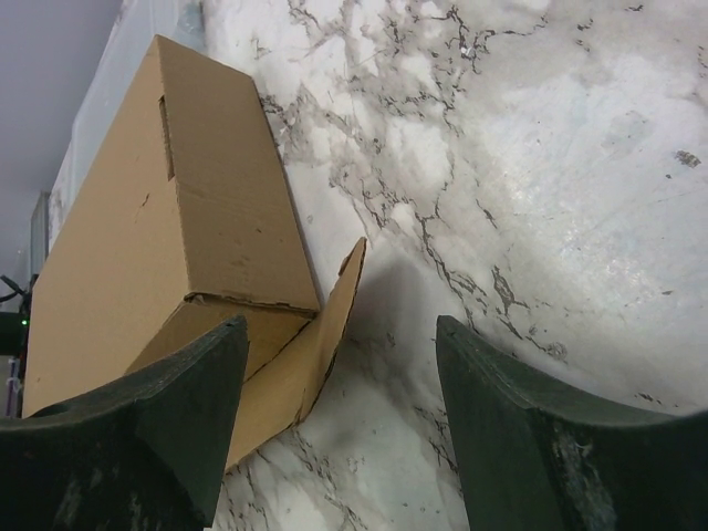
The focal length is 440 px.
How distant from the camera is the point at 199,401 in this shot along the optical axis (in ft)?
0.34

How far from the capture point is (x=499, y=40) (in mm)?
158

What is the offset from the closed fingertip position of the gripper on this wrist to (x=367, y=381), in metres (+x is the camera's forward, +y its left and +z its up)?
(0.026, -0.010, -0.026)

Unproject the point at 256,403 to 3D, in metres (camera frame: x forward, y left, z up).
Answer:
(0.200, 0.047, -0.062)

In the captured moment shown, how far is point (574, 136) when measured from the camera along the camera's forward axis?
0.436ft

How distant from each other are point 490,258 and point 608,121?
0.175 feet

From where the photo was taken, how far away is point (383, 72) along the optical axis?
0.20m

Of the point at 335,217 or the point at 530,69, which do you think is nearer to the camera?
the point at 530,69

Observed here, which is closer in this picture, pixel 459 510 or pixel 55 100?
pixel 459 510

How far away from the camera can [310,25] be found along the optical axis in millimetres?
247

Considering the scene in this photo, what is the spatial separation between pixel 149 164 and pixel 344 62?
108 mm

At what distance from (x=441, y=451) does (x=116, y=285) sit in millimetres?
165

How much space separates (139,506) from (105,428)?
2.0 centimetres

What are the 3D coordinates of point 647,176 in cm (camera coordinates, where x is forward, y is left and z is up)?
(11.7, -7.9, 2.5)

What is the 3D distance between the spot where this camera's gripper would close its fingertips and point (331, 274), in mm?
54

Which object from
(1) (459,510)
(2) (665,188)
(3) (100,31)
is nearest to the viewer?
(2) (665,188)

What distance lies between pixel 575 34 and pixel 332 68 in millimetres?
125

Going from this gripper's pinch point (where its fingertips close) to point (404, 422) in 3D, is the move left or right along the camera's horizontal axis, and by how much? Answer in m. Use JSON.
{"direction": "right", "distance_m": 0.023}

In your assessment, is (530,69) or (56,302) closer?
(530,69)

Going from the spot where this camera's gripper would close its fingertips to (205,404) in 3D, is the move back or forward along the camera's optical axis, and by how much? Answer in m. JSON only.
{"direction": "back", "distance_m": 0.043}

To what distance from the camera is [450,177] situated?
16.3cm

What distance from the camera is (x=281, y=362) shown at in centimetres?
19.6

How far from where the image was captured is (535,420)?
6.4 cm

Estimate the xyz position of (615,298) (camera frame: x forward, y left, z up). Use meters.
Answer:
(0.118, -0.071, -0.008)

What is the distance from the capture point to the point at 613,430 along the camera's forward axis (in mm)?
45

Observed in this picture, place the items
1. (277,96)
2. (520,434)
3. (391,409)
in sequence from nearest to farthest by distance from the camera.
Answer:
(520,434)
(391,409)
(277,96)
